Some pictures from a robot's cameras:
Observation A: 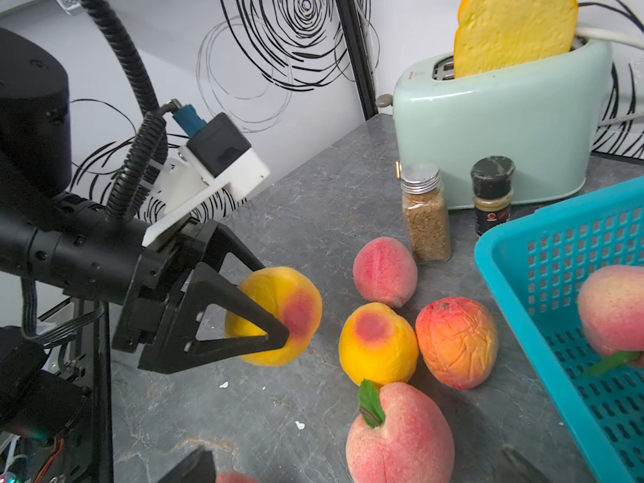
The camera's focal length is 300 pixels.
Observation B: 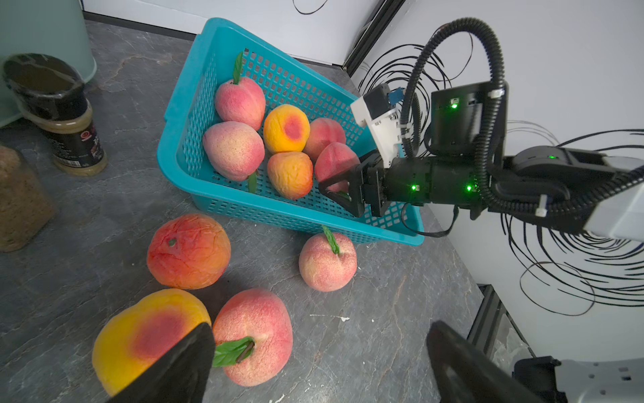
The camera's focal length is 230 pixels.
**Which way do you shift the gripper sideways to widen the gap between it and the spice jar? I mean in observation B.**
right

